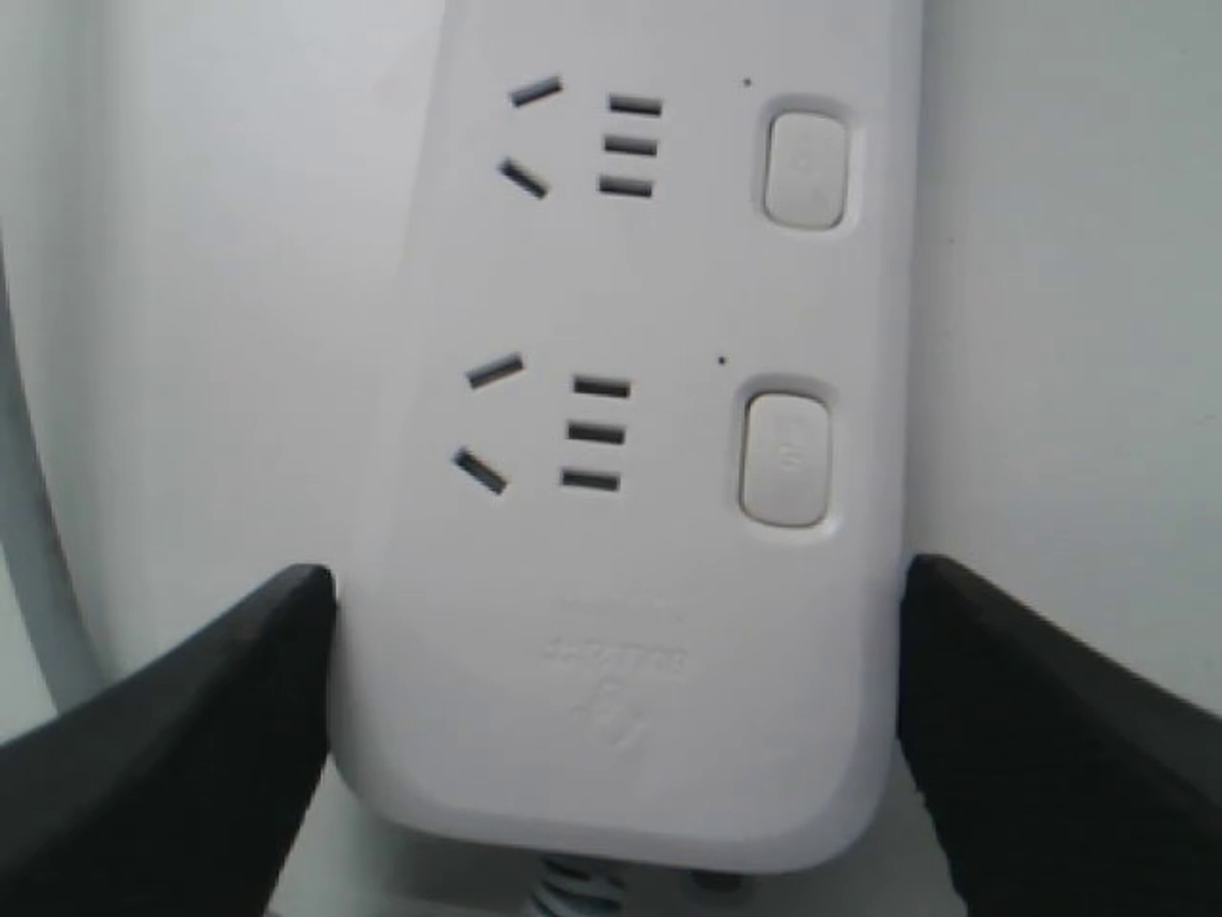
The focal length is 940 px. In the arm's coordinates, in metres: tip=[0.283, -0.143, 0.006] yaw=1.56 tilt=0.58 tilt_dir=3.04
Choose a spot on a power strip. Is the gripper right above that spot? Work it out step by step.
Power strip: pixel (650, 595)
Where the gripper would land: (621, 666)
Error right in the image ≈ 0.003 m
Error up in the image ≈ 0.008 m
Image right, in the arm's axes = (cos(yaw), sin(yaw)) = (cos(1.56), sin(1.56)) = (0.011, 1.000)
Image up, in the arm's axes = (-sin(yaw), cos(yaw)) = (-1.000, 0.011)
Move = error right × image right + error up × image up = 0.003 × (0.011, 1.000) + 0.008 × (-1.000, 0.011) = (-0.008, 0.003) m
New position = tip + move = (0.283, -0.143) + (-0.008, 0.003) = (0.275, -0.140) m
Distance to move = √((-0.008)² + 0.003²) = 0.009 m
Lined up (within 0.02 m)? 0.009 < 0.02, so yes
